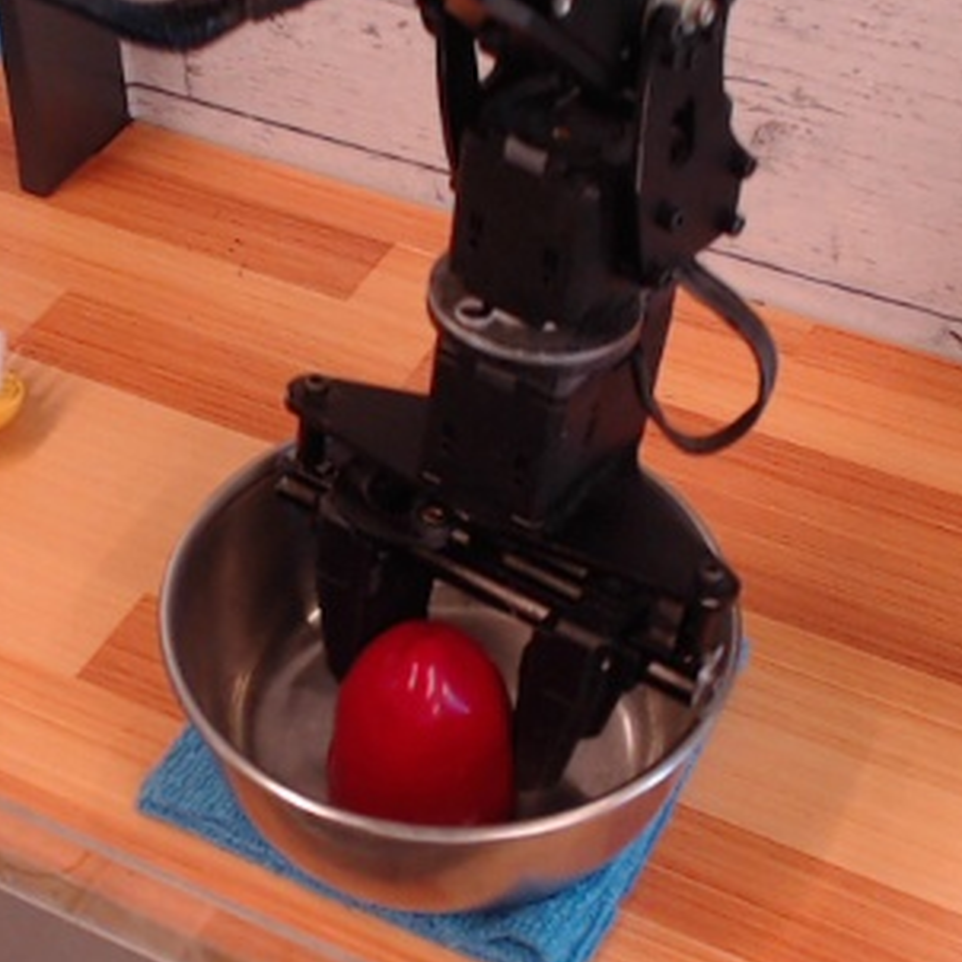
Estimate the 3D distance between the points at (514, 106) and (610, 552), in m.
0.087
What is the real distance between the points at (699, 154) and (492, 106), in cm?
3.7
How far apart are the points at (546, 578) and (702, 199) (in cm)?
8.7
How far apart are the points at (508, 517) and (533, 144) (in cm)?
7.8
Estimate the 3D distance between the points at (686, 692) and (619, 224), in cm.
9.6
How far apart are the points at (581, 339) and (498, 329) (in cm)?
1.5
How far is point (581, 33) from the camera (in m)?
0.292
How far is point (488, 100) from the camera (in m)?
0.338
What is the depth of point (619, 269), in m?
0.343
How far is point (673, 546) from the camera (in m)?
0.374
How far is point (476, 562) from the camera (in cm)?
39.4
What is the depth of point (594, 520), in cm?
37.8
